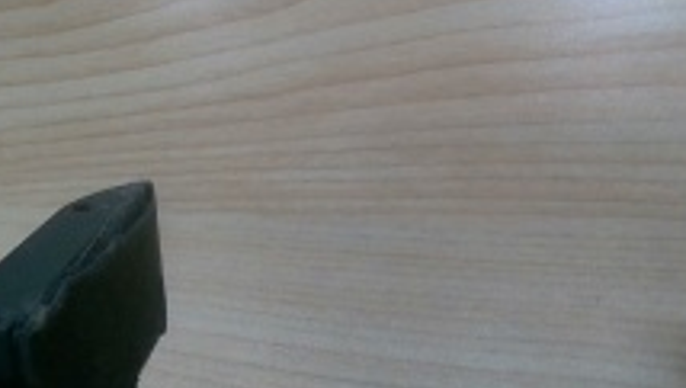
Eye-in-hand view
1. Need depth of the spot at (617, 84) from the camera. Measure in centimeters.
The depth is 14.2 centimeters.
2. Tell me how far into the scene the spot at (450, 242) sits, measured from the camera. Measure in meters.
The spot at (450, 242) sits about 0.130 meters away.
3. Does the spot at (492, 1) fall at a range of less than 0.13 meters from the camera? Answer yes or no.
No.
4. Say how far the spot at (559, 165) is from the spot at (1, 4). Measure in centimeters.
It comes to 18.0 centimeters.
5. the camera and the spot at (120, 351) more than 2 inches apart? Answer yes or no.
Yes.
